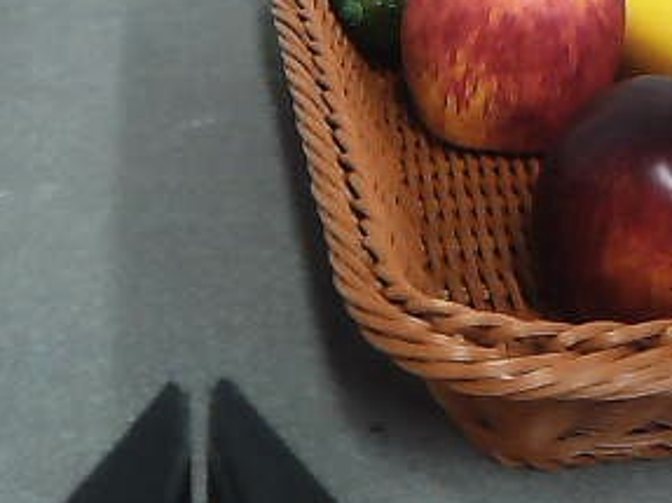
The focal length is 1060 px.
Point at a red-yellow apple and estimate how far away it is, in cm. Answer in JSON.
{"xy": [513, 22], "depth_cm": 31.9}
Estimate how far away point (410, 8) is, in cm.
34.8
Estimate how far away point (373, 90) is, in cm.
38.4
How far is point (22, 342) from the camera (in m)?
0.307
